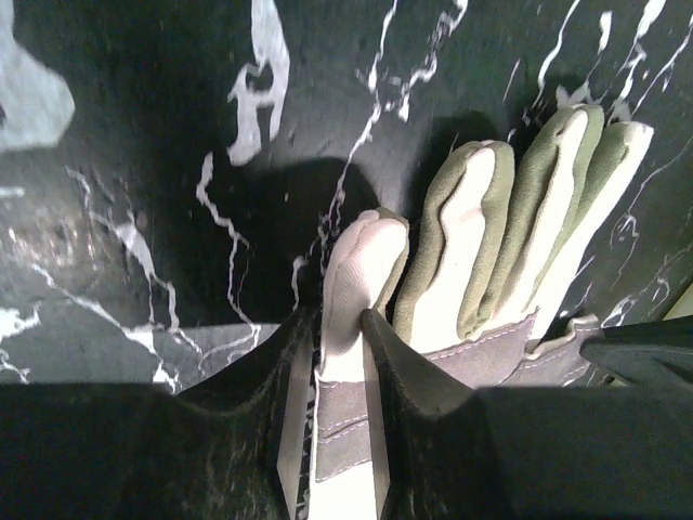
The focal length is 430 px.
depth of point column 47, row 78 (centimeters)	8.3
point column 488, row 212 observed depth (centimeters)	13.7
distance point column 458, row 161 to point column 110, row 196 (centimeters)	9.4
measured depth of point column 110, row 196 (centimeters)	10.1
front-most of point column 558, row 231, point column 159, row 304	point column 159, row 304
